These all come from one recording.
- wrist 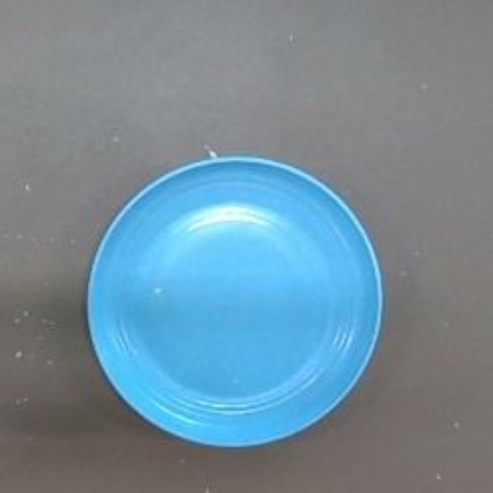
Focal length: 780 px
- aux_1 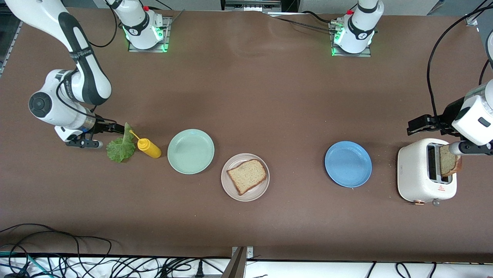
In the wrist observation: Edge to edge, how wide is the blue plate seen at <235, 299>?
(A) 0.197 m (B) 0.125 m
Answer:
A
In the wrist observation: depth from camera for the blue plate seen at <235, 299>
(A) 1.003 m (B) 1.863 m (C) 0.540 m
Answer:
C
